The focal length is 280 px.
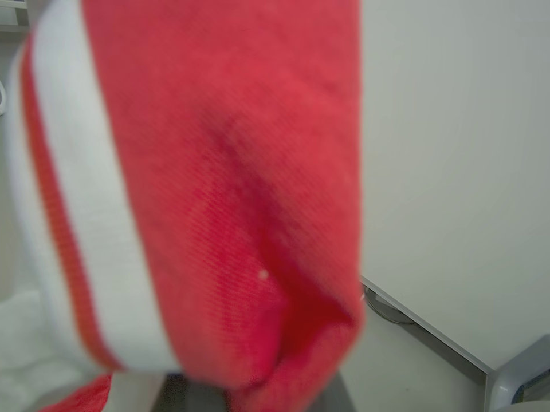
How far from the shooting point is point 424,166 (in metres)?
0.57

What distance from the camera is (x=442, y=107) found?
523 millimetres

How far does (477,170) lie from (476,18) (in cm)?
25.1

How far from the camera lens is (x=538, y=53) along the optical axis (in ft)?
1.38

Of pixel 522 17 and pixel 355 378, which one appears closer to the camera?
pixel 522 17

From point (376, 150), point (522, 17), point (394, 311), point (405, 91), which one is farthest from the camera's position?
point (394, 311)

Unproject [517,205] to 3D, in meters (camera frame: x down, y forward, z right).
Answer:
(-0.001, 0.500, 0.420)

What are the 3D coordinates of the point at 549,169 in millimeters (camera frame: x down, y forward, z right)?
(-59, 458, 439)

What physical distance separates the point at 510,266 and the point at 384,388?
34.8cm

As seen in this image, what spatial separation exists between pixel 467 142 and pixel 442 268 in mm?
266

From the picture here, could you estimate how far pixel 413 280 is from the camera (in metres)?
0.66

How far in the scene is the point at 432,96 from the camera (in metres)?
0.53

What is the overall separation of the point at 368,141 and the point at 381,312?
0.45m

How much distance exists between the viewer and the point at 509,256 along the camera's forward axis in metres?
0.53

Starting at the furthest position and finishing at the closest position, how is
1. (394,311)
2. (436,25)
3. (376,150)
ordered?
(394,311) → (376,150) → (436,25)

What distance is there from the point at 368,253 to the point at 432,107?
0.35m

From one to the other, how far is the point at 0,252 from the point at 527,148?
39.29 inches

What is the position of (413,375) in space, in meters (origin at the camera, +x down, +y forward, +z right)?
(0.383, 0.644, 0.313)

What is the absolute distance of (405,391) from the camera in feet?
1.99

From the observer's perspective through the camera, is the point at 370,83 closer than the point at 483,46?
No

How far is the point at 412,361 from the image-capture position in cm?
67.1

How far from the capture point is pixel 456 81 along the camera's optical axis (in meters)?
0.50

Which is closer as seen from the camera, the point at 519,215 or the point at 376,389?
the point at 519,215
